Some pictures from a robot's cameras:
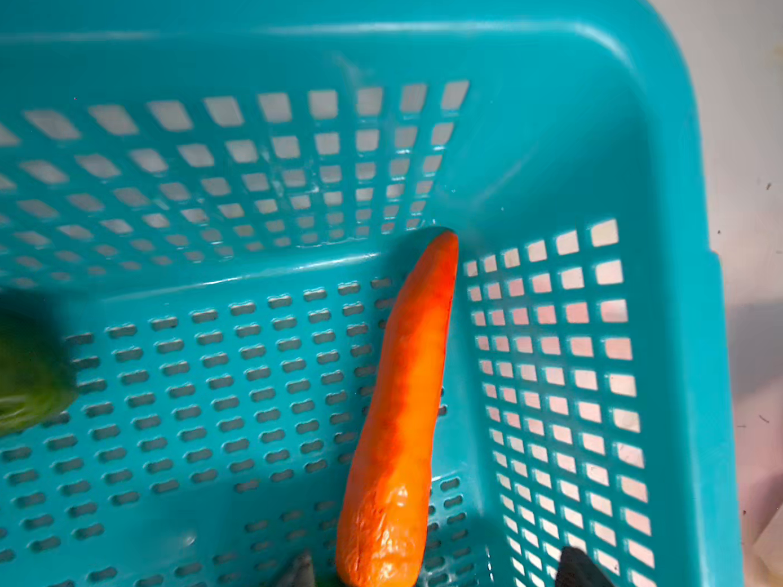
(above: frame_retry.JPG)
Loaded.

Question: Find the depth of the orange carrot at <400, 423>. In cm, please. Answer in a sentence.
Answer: From the lens, the orange carrot at <400, 423> is about 15.1 cm away.

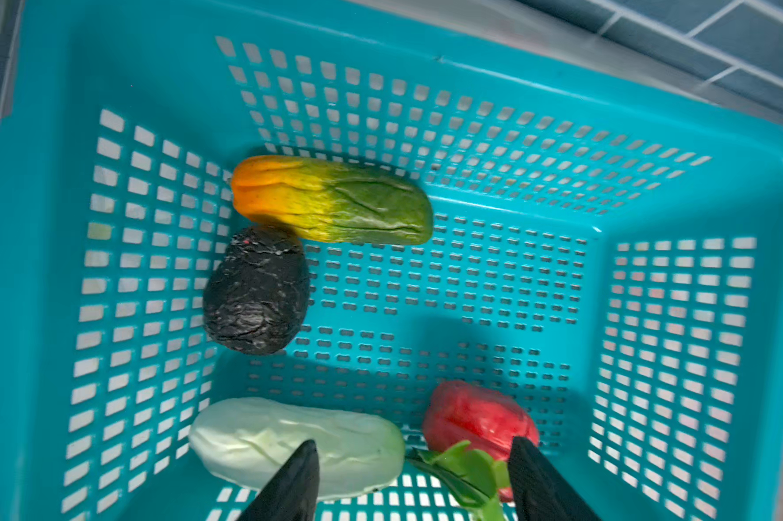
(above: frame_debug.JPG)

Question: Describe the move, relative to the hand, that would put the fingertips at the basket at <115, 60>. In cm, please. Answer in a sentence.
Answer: In gripper coordinates, the offset from the fingertips to the basket at <115, 60> is 12.0 cm left, 10.9 cm up and 8.8 cm forward.

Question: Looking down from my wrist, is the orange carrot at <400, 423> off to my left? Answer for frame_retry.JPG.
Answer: yep

